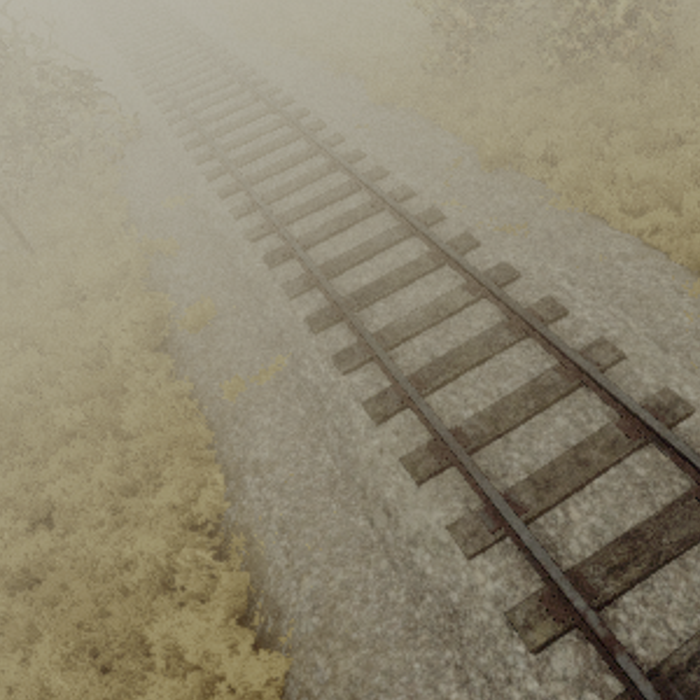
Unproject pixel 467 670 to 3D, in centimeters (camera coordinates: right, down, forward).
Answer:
(93, 246, 568)

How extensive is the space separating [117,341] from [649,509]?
7976 mm

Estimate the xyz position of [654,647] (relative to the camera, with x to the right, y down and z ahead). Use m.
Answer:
(2.21, 2.16, 5.11)

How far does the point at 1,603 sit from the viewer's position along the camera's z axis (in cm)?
860

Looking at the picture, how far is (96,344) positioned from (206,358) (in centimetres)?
266

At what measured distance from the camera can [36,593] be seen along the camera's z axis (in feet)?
26.8

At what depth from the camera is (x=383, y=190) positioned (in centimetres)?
1201

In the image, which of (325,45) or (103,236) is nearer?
(103,236)

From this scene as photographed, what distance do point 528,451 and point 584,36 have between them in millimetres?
9640

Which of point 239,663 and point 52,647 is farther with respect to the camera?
point 52,647

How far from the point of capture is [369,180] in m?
11.9

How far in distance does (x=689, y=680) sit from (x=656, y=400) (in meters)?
2.66

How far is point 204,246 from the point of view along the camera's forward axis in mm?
13010

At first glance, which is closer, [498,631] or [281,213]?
[498,631]

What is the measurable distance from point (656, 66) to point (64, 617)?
39.8 feet

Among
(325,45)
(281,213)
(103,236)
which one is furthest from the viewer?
(325,45)

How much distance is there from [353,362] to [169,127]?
11279 mm

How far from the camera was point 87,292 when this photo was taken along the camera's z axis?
541 inches

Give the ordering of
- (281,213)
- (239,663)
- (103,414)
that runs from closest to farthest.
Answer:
(239,663) → (103,414) → (281,213)

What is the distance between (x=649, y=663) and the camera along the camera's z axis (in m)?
5.05

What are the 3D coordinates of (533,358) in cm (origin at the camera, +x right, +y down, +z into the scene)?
(200, 9, 783)

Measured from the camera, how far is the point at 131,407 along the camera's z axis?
1035 centimetres

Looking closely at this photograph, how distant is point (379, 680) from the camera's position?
19.7 ft
